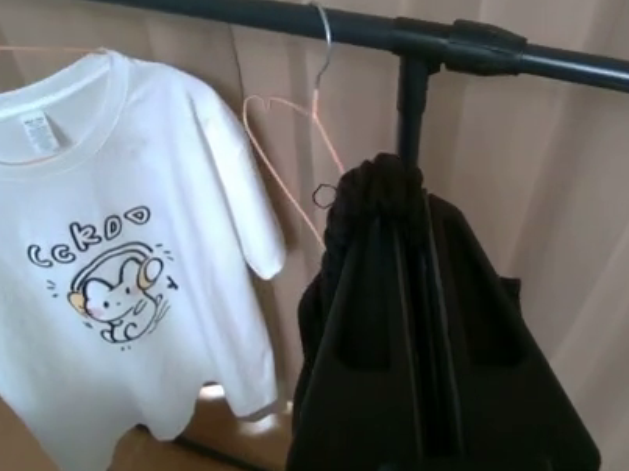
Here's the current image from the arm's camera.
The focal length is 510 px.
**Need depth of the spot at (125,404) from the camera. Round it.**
100cm

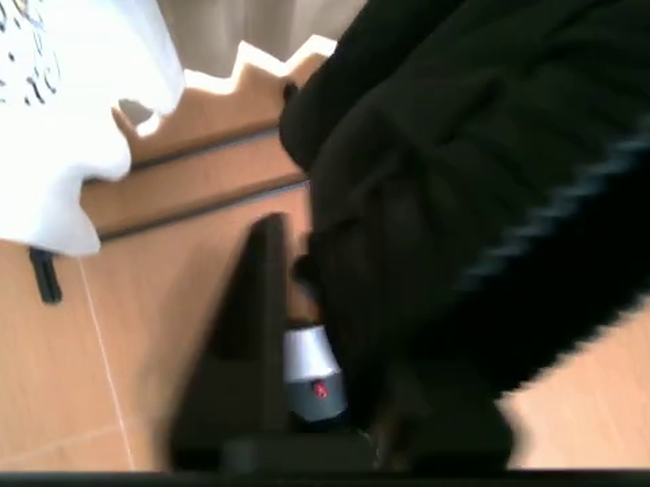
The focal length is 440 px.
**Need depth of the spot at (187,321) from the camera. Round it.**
113cm

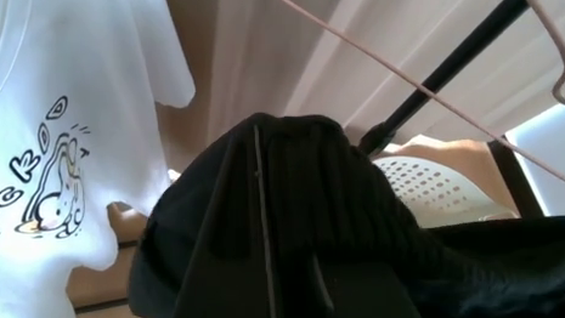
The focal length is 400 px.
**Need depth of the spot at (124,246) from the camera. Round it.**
117cm

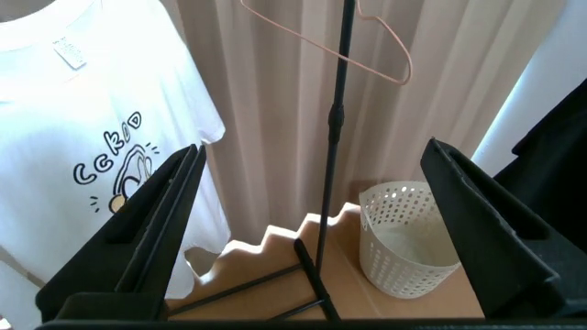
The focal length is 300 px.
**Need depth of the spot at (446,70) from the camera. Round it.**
107cm

